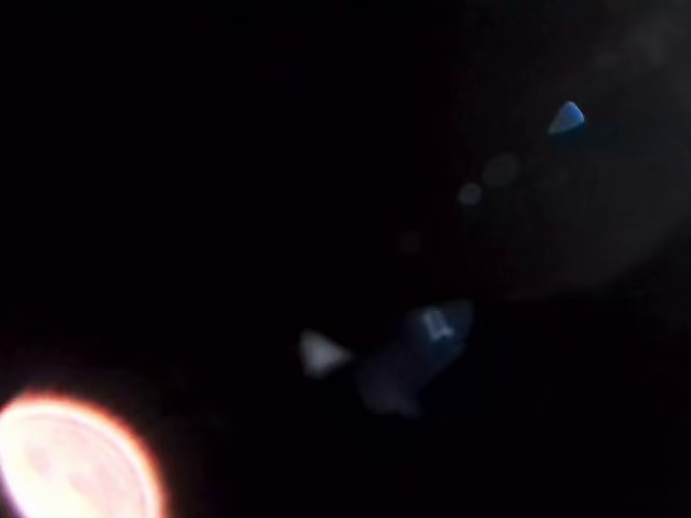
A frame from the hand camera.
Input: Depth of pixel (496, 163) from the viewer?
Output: ~8.0 centimetres
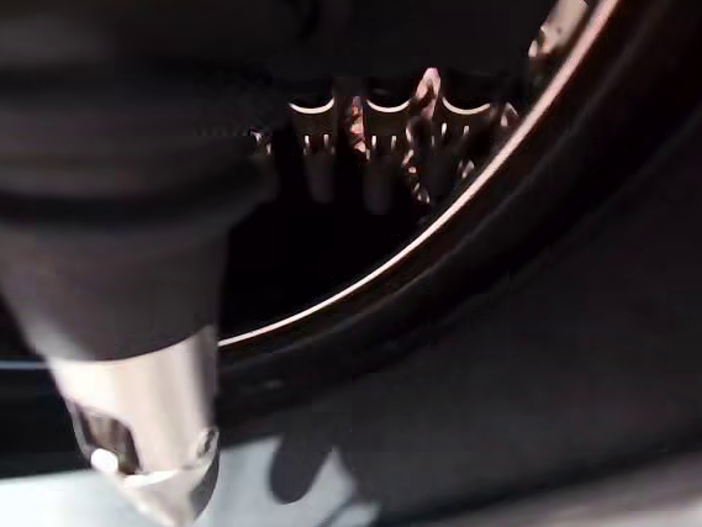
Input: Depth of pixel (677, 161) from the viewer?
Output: ~12.3 centimetres
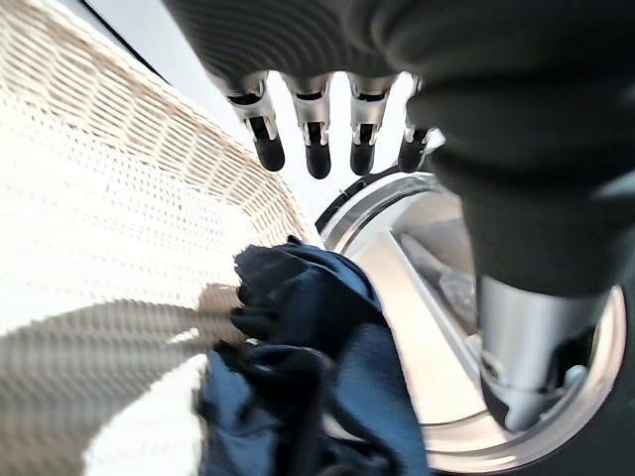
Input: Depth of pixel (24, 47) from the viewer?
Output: ~19.4 centimetres
